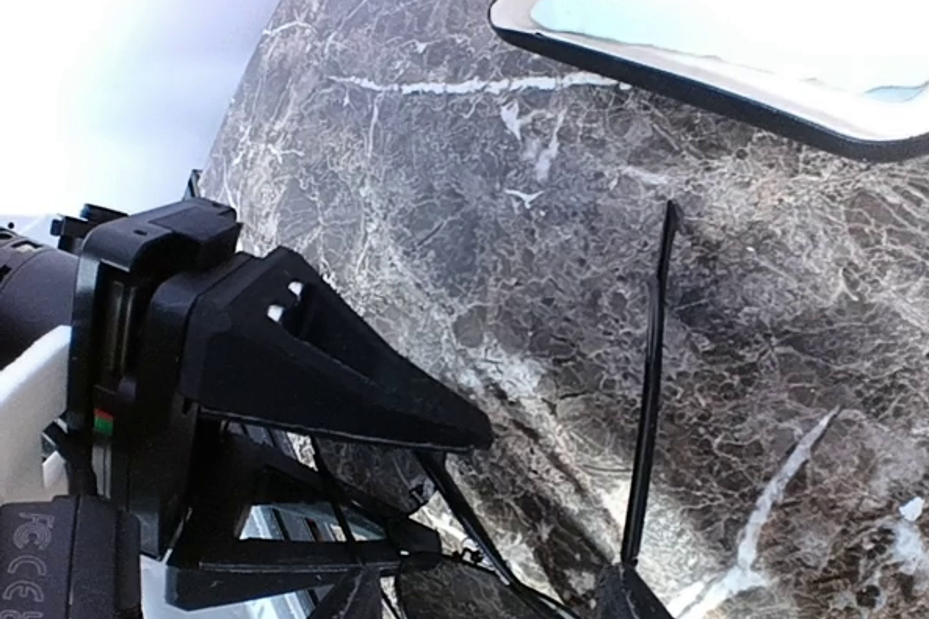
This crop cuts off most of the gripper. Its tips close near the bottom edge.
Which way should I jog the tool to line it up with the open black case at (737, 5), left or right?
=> right
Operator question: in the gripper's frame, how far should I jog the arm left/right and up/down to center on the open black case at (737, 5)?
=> 7.1 centimeters to the right, 11.5 centimeters up
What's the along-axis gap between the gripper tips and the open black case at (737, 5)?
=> 9.0 centimeters
